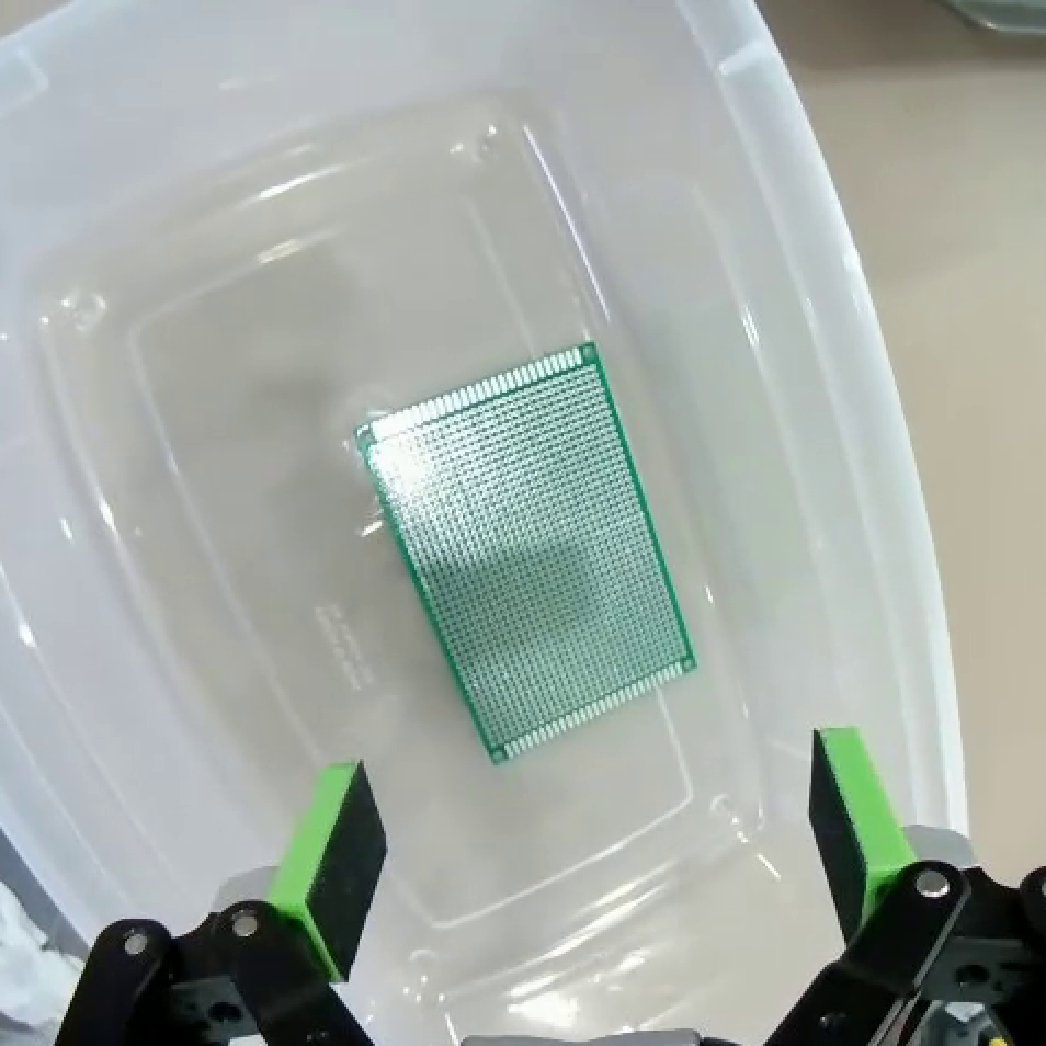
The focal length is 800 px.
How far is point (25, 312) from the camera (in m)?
0.19
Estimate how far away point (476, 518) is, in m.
0.24
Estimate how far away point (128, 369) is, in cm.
20.8
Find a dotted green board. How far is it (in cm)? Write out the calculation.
Position in the image: (509, 487)
Edges: (422, 596), (647, 513)
Size in pixels = sqrt((647 - 422)^2 + (596 - 513)^2) = 240 px
Real size ≈ 7.5 cm
Depth = focal length * real size / size in pixels = 800 * 7.5 / 240 = 25.0 cm
